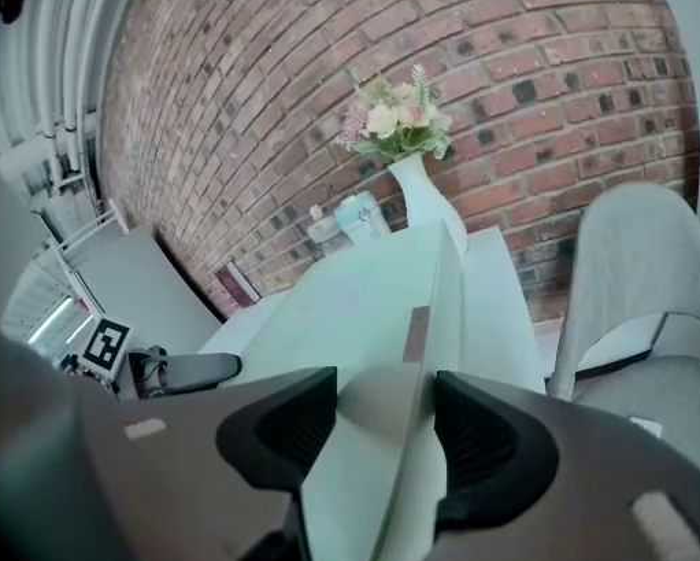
The distance between the lens and the point at (376,76) is 29.3 cm.
From the lens, the point at (396,222) is about 47.7 cm away.
The straight-line distance between the point at (376,76) and the point at (477,233) is 38.3 cm.
The estimated distance from the point at (396,222) to the point at (423,148) is 23.7 cm.
